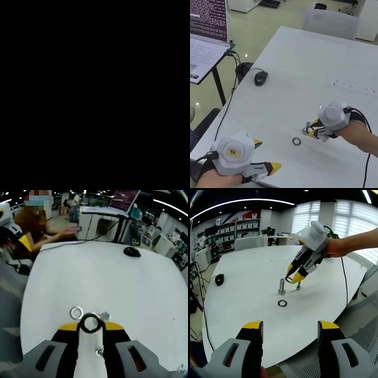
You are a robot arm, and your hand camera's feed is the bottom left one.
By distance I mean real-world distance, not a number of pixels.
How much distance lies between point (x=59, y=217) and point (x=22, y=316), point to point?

535.0 cm

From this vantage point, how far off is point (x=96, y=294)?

24.1 cm

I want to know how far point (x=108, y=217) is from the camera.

137.0 cm

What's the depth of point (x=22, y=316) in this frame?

16.2 cm

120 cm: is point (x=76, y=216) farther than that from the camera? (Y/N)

Y

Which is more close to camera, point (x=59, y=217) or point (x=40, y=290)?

point (x=40, y=290)

